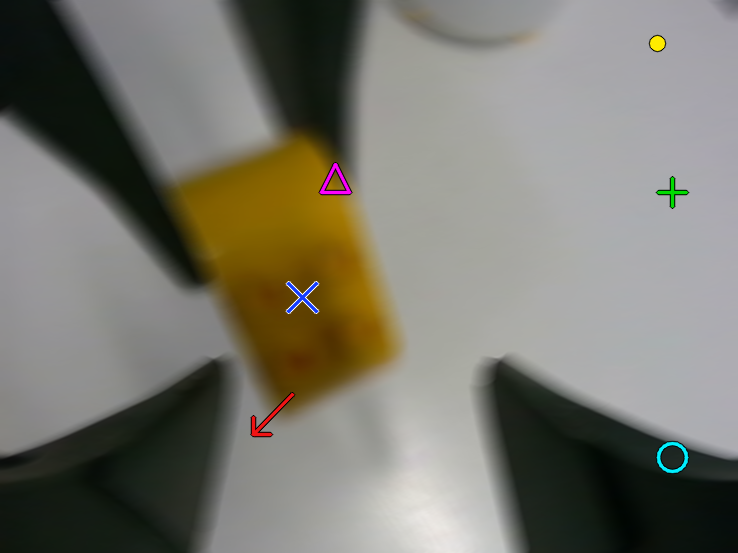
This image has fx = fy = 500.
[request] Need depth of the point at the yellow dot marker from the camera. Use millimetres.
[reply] Somewhere near 418 millimetres.
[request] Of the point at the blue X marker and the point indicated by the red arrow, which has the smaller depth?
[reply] That's the point at the blue X marker.
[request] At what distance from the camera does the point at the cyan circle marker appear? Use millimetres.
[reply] Close to 72 millimetres.
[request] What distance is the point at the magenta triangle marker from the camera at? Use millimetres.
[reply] About 104 millimetres from the camera.
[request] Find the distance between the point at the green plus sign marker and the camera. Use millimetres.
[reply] It's roughly 382 millimetres from the lens.
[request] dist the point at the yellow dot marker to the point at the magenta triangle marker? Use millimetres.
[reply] Roughly 437 millimetres.
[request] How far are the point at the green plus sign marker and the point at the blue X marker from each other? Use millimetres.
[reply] Estimated: 380 millimetres.
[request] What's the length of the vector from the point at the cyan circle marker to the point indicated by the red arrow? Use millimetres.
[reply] Looks like 275 millimetres.
